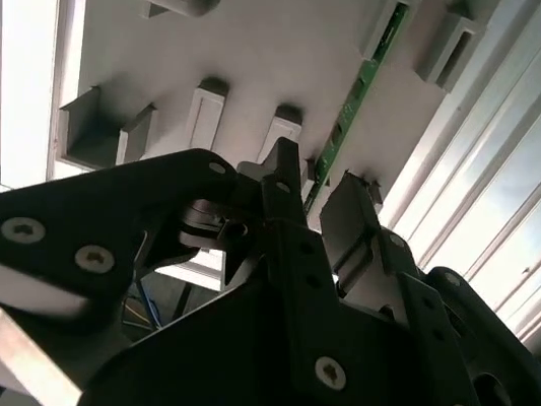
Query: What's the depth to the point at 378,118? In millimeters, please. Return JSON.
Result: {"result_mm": 240}
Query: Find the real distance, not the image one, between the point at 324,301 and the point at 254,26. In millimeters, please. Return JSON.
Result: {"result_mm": 183}
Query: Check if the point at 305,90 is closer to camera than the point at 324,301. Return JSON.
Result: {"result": false}
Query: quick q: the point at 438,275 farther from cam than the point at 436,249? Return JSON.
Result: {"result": false}
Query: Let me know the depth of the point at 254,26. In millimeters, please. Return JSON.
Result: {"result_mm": 220}
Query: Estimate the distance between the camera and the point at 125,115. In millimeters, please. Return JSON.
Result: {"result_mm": 255}
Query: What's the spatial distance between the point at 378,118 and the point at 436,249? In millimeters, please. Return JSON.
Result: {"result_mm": 119}
